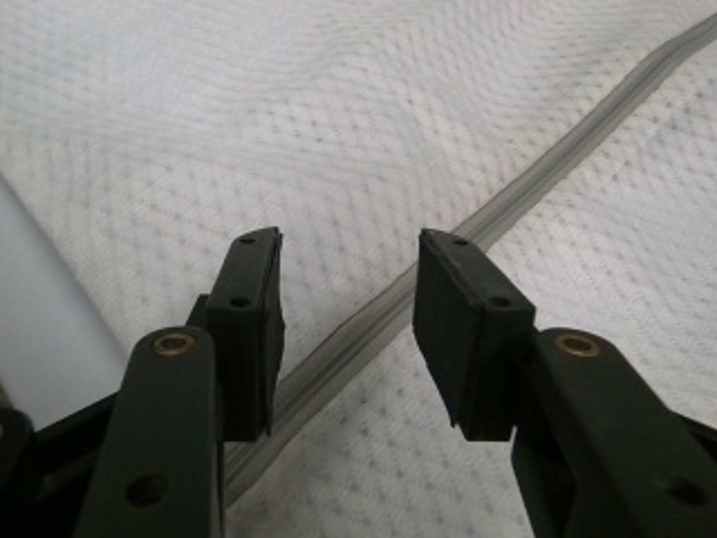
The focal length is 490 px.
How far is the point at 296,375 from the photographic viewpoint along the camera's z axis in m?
0.124

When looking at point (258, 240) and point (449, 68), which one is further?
point (449, 68)

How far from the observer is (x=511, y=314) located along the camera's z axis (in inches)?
3.00

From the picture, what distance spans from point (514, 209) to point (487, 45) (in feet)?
0.260

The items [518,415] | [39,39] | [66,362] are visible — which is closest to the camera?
[518,415]

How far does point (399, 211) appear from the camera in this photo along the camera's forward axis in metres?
0.153

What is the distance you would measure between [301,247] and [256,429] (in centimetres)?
7.0

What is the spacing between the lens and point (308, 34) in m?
0.191

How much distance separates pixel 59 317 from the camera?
12.5 centimetres

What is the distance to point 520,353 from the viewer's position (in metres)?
0.077

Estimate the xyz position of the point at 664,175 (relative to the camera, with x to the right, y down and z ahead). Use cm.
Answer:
(10.7, -3.3, 18.0)

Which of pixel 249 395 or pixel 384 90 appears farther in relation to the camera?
pixel 384 90

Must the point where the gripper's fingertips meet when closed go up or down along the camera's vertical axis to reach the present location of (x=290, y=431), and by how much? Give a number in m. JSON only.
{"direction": "down", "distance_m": 0.039}

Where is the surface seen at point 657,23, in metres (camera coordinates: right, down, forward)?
(0.124, -0.103, 0.213)

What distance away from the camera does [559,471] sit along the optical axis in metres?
0.066

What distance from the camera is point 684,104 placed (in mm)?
193

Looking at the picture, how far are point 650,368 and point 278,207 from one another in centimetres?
11.8

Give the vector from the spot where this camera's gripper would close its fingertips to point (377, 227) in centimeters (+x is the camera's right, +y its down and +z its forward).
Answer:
(0.5, -1.5, 3.7)

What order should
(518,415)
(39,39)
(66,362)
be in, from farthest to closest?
(39,39) → (66,362) → (518,415)

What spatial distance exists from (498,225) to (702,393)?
7.3 cm

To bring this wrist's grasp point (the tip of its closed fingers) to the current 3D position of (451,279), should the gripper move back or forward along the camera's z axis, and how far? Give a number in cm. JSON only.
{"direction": "back", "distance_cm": 2.4}

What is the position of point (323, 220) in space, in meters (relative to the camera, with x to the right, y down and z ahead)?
(-0.011, -0.015, 0.147)

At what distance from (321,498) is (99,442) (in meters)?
0.067

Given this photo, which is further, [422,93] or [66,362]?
[422,93]

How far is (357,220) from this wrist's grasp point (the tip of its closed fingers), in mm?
40

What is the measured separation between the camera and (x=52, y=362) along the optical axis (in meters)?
0.120

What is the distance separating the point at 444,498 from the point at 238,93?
0.144 m
